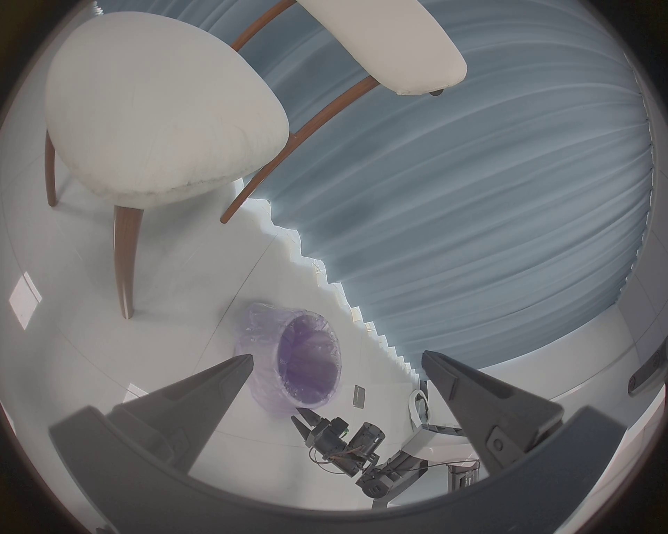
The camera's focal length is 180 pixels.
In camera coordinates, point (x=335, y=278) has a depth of 94.5 centimeters.
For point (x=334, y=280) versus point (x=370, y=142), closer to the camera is point (x=370, y=142).
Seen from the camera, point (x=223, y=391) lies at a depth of 6.2 centimeters.
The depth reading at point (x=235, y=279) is 55.7 centimeters.
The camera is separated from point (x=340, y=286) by 108.7 centimeters.
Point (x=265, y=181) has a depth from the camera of 63.5 centimeters.
